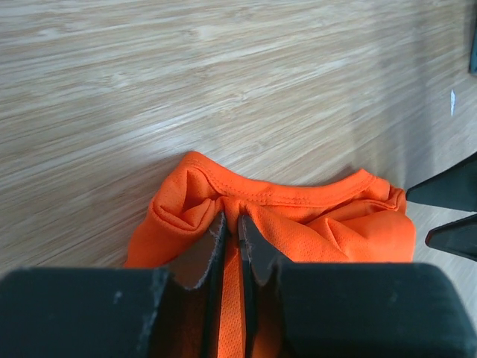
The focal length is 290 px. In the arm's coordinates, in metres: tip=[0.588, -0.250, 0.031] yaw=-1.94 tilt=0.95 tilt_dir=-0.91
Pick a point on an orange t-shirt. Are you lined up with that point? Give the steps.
Orange t-shirt: pixel (313, 224)
Where the gripper would land if it went straight down: (224, 213)
Gap right in the picture ≈ 0.054 m
Gap up in the picture ≈ -0.011 m
Picture right, in the arm's axes = (cos(yaw), sin(yaw)) = (cos(-1.94), sin(-1.94)) = (-0.361, -0.933)
Picture up, in the arm's axes = (-sin(yaw), cos(yaw)) = (0.933, -0.361)
Move = gap right × picture right + gap up × picture up = 0.054 × (-0.361, -0.933) + (-0.011) × (0.933, -0.361) = (-0.030, -0.046) m
New position = tip + move = (0.588, -0.250) + (-0.030, -0.046) = (0.558, -0.296) m
Length of the move = √((-0.030)² + (-0.046)²) = 0.055 m
Lined up (within 0.02 m)? 0.055 ≥ 0.02, so no
